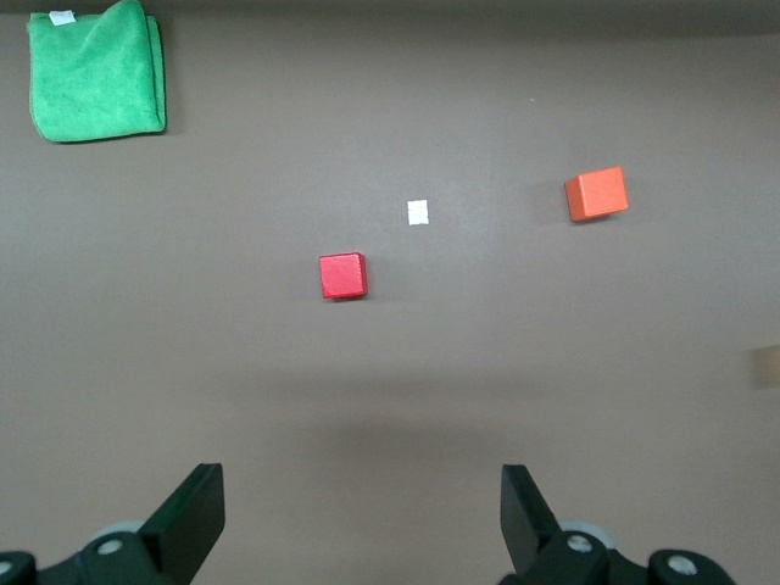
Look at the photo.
<question>How much do the fingers need to go left or right to get in line with the deep red cube at (x=343, y=277)?</question>
<answer>left by 49 millimeters</answer>
<question>i need the depth for the deep red cube at (x=343, y=277)</question>
<answer>about 551 millimeters</answer>
